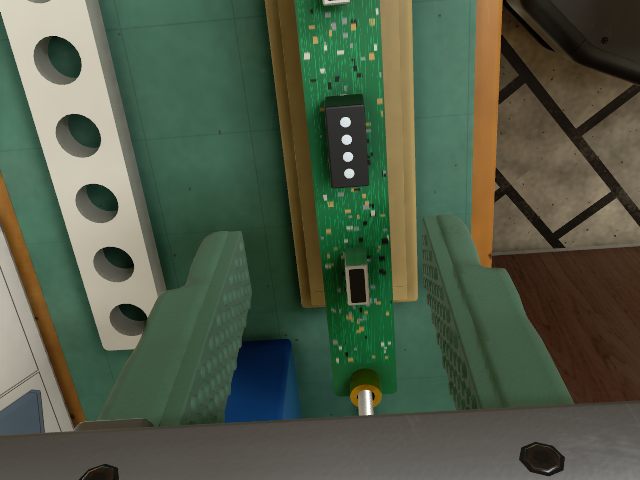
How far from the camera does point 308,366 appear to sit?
34.5cm

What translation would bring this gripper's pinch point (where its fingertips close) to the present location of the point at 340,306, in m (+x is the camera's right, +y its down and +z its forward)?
(0.003, 0.018, 0.045)

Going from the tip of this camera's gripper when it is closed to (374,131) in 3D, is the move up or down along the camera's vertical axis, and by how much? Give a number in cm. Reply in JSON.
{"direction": "up", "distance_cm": 3.7}

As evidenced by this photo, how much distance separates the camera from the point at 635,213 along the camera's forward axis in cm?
118.6

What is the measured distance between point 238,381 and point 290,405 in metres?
0.030

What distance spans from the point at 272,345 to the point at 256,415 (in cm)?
5.4

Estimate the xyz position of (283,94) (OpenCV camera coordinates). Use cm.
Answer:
(-1.6, -6.3, 26.6)

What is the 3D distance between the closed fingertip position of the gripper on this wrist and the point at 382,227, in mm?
36

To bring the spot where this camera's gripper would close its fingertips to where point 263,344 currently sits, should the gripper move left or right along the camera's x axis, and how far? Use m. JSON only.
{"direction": "left", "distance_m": 0.035}

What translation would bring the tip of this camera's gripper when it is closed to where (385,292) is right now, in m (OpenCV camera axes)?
(0.018, 0.013, 0.042)

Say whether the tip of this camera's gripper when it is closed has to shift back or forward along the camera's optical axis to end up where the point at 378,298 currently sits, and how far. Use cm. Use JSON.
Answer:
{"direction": "forward", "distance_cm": 4.3}

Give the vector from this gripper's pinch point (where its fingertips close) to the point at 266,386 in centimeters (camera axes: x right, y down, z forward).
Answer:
(-3.0, 6.8, 13.9)

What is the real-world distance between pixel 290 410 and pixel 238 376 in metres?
0.032

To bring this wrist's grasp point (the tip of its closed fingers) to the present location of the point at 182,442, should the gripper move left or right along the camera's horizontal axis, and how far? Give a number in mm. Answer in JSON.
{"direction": "left", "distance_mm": 21}

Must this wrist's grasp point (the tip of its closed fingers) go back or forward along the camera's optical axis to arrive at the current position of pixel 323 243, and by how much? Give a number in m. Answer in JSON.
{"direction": "forward", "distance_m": 0.035}

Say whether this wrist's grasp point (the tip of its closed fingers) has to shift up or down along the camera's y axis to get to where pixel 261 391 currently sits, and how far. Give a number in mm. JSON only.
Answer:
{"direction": "down", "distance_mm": 70}

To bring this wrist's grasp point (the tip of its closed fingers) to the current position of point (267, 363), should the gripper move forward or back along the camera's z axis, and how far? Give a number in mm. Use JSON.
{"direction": "forward", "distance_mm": 155}

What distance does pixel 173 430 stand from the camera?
7.7cm

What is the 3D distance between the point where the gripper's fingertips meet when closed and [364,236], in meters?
0.035

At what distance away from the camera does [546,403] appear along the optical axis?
92mm
